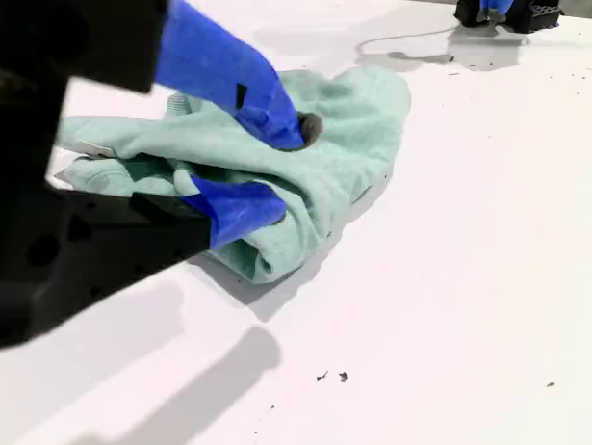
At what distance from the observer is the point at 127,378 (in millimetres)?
137

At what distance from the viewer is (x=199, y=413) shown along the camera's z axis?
0.127 metres

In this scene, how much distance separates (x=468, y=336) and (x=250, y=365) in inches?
2.91

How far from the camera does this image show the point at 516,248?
17.0 centimetres

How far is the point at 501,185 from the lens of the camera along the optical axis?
20.3 centimetres

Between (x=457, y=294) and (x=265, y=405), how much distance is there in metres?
0.080

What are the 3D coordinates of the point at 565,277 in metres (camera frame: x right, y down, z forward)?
(0.105, 0.024, 0.159)

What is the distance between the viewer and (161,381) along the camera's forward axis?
0.443 ft

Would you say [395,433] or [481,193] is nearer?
[395,433]

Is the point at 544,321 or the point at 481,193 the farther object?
the point at 481,193

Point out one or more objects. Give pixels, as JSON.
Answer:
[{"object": "tshirt", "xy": [326, 163]}]

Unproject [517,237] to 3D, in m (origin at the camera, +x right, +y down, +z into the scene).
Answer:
(0.095, 0.007, 0.175)

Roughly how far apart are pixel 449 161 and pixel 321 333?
133 mm

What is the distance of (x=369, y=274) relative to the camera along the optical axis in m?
0.162

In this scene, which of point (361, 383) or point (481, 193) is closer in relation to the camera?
point (361, 383)

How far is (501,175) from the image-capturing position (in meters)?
0.209

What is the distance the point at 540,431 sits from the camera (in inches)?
4.67

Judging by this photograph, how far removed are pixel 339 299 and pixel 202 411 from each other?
5.9 centimetres
